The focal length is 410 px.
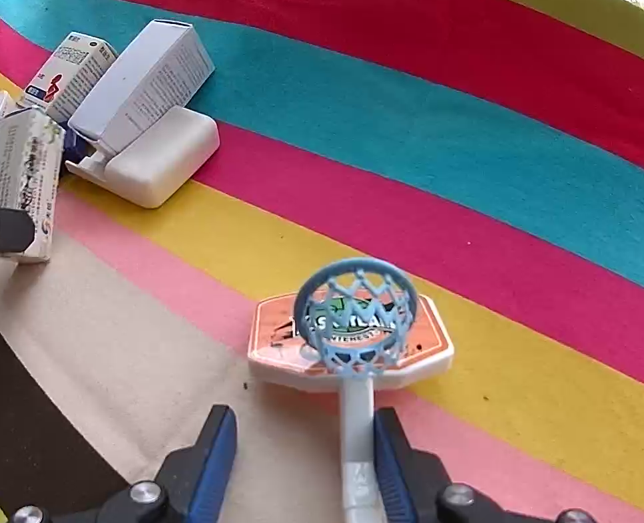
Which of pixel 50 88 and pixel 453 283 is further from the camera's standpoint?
pixel 50 88

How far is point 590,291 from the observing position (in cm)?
16.7

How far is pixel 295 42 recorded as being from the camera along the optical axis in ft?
0.83

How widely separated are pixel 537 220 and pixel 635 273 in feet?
0.20

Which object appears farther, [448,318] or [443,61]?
[443,61]

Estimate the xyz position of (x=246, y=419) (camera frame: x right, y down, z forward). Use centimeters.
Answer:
(-2.8, 5.9, 14.4)

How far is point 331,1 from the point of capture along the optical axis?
23.9 centimetres

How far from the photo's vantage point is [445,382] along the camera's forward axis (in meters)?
0.16

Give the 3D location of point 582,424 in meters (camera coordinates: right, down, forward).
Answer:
(0.110, 0.064, 0.135)

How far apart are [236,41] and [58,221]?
0.580 ft

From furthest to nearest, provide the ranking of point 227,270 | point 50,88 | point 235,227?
1. point 50,88
2. point 235,227
3. point 227,270

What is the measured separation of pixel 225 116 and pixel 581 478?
0.29 meters

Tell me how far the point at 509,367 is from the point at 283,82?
0.718 ft

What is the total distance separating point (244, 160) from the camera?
252 millimetres

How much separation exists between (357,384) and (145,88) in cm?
22.4

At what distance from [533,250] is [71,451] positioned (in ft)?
0.75

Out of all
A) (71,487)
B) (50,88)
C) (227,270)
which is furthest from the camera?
(50,88)

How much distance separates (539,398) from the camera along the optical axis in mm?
147

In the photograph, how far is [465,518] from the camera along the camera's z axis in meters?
0.06

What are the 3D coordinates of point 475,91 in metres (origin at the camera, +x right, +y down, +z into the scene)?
(0.090, -0.102, 0.215)

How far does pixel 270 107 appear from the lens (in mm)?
258

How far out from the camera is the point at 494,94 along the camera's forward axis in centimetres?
21.1

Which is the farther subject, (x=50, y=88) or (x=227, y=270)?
(x=50, y=88)
